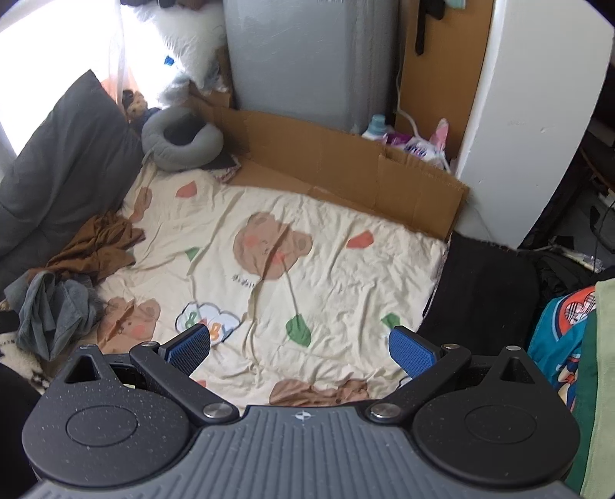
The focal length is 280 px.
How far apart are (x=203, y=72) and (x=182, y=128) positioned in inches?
8.23

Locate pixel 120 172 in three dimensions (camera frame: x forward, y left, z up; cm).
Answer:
(76.4, 59.1, 27.5)

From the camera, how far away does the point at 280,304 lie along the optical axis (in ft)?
2.07

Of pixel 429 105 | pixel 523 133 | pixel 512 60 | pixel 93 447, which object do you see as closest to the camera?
pixel 93 447

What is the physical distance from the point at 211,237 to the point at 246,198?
170 mm

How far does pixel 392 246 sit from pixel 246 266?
368 millimetres

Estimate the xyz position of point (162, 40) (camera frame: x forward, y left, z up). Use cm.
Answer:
(65.0, 46.0, 70.7)

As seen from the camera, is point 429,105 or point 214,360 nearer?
point 214,360

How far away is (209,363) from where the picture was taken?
54.3 cm

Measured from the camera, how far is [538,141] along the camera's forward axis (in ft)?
1.31

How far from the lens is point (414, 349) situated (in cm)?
10.3

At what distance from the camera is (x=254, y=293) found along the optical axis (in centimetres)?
64.4

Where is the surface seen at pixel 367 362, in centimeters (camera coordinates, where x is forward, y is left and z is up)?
(54.0, -12.6, -21.0)

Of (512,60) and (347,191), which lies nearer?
(512,60)

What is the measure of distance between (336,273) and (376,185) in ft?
0.87

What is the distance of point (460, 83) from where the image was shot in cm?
64.2

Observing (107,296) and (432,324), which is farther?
(107,296)

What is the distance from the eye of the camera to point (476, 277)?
0.53 m

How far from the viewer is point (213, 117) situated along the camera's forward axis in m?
0.88

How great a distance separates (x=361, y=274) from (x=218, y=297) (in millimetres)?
336

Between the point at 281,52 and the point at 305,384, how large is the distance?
0.81 metres

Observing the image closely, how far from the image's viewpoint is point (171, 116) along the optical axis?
82.7 centimetres

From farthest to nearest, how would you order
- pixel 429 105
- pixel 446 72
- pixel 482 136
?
1. pixel 429 105
2. pixel 446 72
3. pixel 482 136
